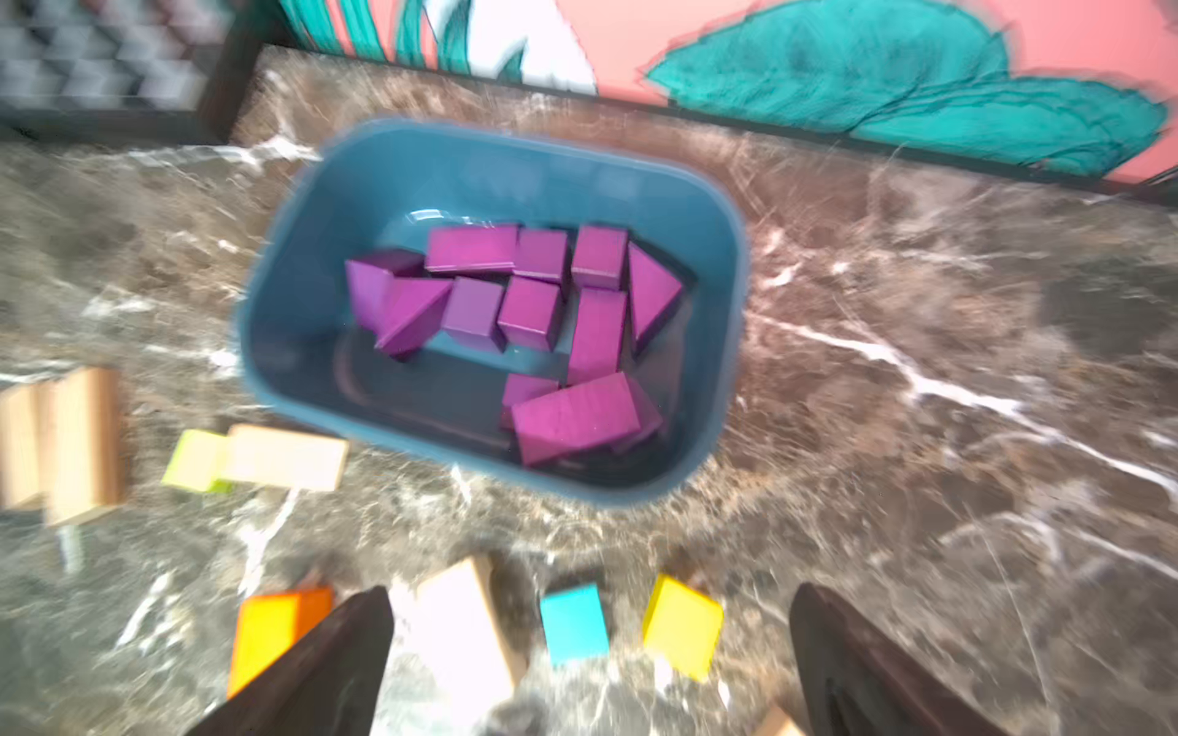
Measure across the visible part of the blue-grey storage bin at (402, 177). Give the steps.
Actual span: about 24.5 cm
Opposite edges: (270, 244), (736, 359)
Apparent span = sqrt((736 - 270)^2 + (359 - 244)^2) = 480 px
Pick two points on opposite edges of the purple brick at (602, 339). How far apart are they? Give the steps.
Actual span: about 2.8 cm
Opposite edges: (573, 335), (621, 342)
Apparent span = sqrt((621 - 573)^2 + (342 - 335)^2) = 49 px
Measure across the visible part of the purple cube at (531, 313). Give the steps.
Actual span: about 3.4 cm
Opposite edges: (502, 307), (561, 320)
Apparent span = sqrt((561 - 502)^2 + (320 - 307)^2) = 60 px
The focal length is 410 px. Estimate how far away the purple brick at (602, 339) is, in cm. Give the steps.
Distance = focal length * actual span / apparent span = 410 * 2.8 / 49 = 23.4 cm
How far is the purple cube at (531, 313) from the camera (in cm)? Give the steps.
Distance = focal length * actual span / apparent span = 410 * 3.4 / 60 = 23.2 cm
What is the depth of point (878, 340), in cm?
24.9
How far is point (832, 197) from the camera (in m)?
0.277
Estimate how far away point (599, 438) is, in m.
0.197
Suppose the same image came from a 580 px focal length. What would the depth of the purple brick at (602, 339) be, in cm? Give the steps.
Distance = focal length * actual span / apparent span = 580 * 2.8 / 49 = 33.1 cm
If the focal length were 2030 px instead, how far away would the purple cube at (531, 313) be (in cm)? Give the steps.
Distance = focal length * actual span / apparent span = 2030 * 3.4 / 60 = 115.0 cm
